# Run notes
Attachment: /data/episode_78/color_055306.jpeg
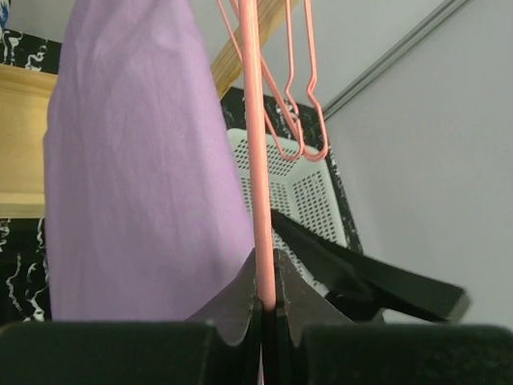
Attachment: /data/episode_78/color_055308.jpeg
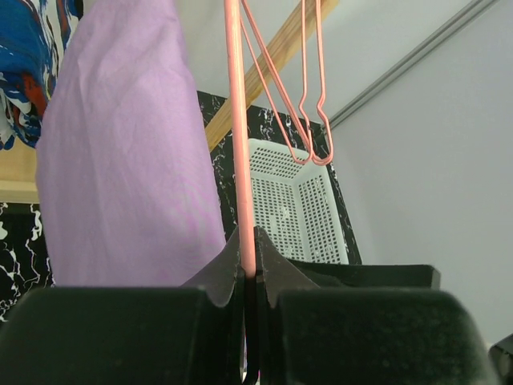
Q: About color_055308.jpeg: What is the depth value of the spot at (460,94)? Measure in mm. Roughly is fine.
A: Measured from the camera, the spot at (460,94) is 774mm away.
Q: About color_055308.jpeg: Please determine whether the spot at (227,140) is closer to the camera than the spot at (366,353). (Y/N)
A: N
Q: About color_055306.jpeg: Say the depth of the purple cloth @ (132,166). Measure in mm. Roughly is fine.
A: In camera coordinates, the purple cloth @ (132,166) has a depth of 186mm.
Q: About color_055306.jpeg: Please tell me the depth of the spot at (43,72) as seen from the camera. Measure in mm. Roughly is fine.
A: The z-distance from the camera to the spot at (43,72) is 701mm.
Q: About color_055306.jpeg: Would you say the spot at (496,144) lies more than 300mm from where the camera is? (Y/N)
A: Y
